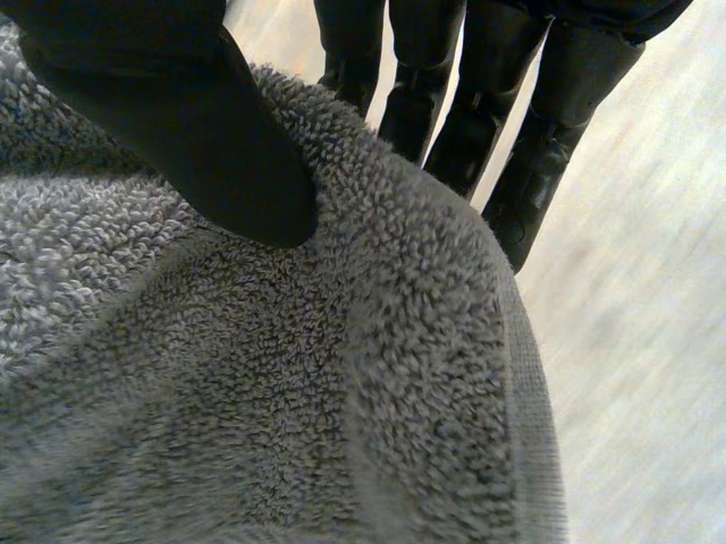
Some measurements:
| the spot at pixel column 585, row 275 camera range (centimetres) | 49.8 |
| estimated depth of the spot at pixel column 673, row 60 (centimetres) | 49.2 |
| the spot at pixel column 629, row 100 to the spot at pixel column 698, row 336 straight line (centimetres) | 27.1 |
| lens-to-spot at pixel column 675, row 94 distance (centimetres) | 49.3 |
